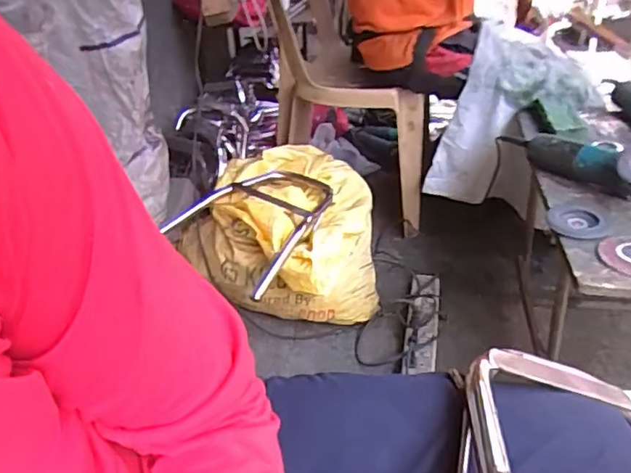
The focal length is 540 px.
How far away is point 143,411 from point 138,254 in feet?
0.29

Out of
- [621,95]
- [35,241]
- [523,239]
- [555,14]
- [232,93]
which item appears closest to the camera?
[35,241]

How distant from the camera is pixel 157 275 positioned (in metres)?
0.25

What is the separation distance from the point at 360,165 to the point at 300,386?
1423 millimetres

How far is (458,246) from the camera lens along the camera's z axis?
1469mm

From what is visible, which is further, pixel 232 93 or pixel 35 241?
pixel 232 93

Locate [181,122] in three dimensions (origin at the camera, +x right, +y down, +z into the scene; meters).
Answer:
(-0.420, -0.359, 1.680)

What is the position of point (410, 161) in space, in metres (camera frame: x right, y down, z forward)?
(0.255, -0.203, 1.480)

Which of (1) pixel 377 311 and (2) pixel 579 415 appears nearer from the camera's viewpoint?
(2) pixel 579 415

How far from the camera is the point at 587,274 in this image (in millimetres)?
775

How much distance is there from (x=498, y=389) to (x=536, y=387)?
0.110 feet

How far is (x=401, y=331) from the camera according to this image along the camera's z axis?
119.6 centimetres

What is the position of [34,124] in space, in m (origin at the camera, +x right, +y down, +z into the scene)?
(-0.089, -0.036, 0.168)

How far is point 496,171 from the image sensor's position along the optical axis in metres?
1.33

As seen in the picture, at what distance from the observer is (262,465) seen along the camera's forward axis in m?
0.30

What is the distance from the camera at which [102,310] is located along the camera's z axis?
214 millimetres

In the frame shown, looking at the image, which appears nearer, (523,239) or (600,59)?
(523,239)

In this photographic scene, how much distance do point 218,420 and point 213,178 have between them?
1.43 metres

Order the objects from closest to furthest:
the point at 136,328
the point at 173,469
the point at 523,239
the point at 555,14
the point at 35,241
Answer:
the point at 35,241, the point at 136,328, the point at 173,469, the point at 523,239, the point at 555,14

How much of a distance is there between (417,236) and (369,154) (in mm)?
460

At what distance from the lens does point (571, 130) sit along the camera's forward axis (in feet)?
3.64

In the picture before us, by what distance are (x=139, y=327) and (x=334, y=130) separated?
1668mm

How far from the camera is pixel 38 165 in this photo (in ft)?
0.55
